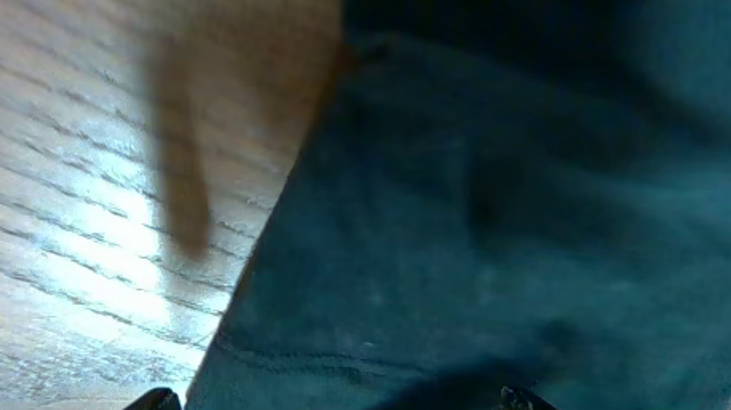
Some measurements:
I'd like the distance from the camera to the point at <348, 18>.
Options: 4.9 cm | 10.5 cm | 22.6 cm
10.5 cm

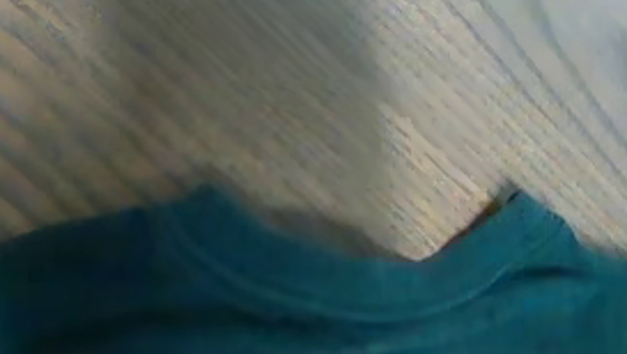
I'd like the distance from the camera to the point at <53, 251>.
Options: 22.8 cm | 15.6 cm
22.8 cm

